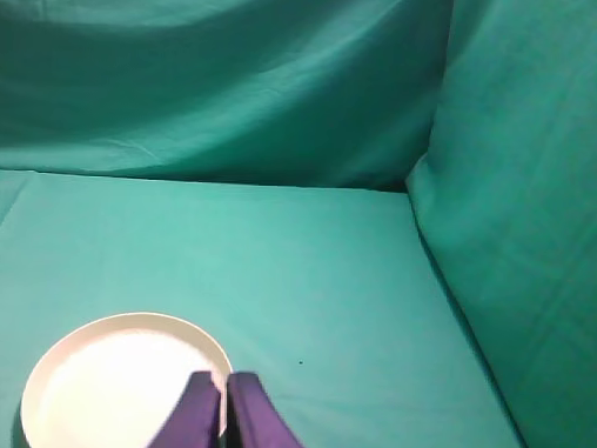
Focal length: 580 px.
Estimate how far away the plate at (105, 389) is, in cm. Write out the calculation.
True size ≈ 18.6 cm
Edges: (27, 441), (220, 346)
Size in pixels = sqrt((220 - 27)^2 + (441 - 346)^2) = 215 px
Distance from the camera = focal length * true size / size in pixels = 580 * 18.6 / 215 = 50.2 cm
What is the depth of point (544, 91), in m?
0.465
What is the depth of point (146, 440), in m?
0.489
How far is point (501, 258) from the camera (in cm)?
51.3
